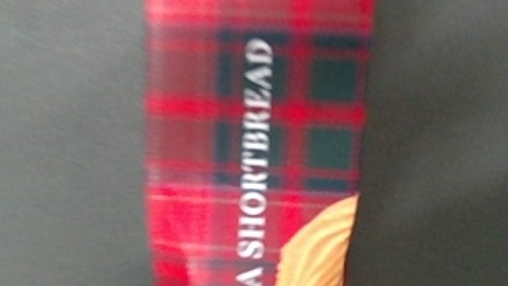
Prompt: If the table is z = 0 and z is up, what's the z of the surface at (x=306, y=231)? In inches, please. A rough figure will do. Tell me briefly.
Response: It's 4 in up.

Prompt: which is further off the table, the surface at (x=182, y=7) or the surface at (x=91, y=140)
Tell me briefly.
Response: It's the surface at (x=182, y=7).

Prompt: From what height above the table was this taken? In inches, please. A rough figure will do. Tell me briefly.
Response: It's 8 in up.

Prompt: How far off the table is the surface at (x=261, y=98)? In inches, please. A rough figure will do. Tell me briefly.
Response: It's 4 in up.

